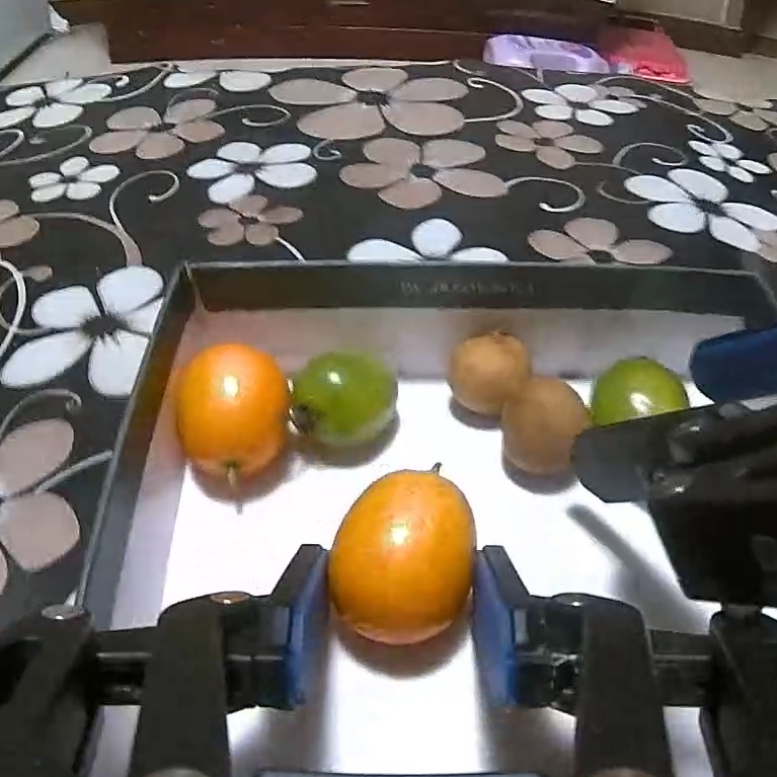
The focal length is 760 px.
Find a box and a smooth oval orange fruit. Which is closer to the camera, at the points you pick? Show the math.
Box: at (170, 540), depth: about 18.6 cm
Smooth oval orange fruit: at (401, 554), depth: about 14.6 cm
Compare the depths: 14.6 < 18.6
Answer: smooth oval orange fruit
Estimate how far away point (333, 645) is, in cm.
17.0
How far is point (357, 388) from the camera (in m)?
0.201
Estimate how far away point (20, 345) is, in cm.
24.3
